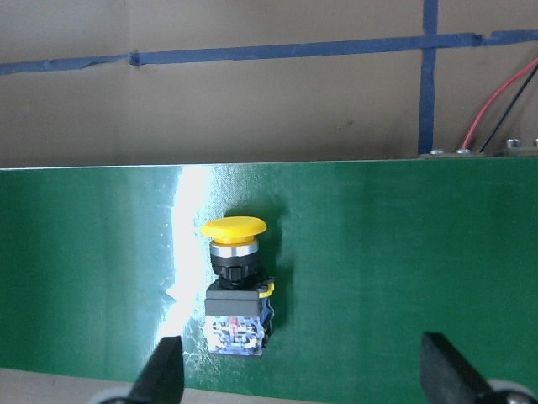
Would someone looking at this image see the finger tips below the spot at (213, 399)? No.
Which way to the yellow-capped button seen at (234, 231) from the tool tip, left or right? Left.
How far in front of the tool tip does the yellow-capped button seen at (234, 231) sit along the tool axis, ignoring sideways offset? 7.1 cm.
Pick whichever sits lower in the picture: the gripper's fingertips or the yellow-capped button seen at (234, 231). The gripper's fingertips.
